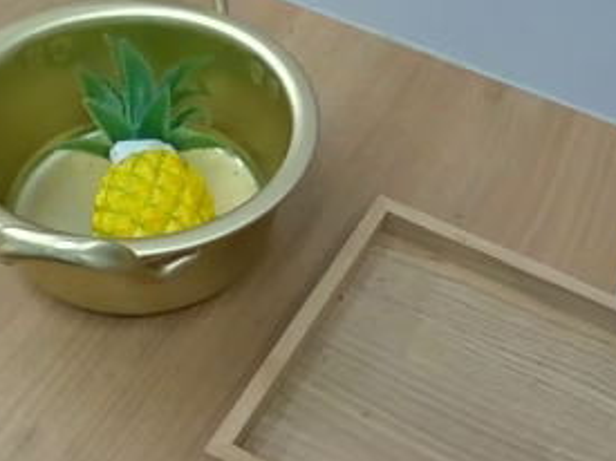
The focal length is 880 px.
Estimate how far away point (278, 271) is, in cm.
42.5
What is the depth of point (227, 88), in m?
0.44
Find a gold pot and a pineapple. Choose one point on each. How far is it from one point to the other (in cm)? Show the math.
Gold pot: pixel (5, 104), depth ≈ 41.2 cm
Pineapple: pixel (155, 193), depth ≈ 37.5 cm
Offset across the image ≈ 9.2 cm
Depth offset = 41.2 - 37.5 = 3.7 cm
Straight-line distance = sqrt(offset across the image^2 + depth offset^2) = sqrt(9.2^2 + 3.7^2) = 9.9 cm
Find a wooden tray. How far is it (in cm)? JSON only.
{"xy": [484, 424], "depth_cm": 37.3}
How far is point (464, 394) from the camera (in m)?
0.38
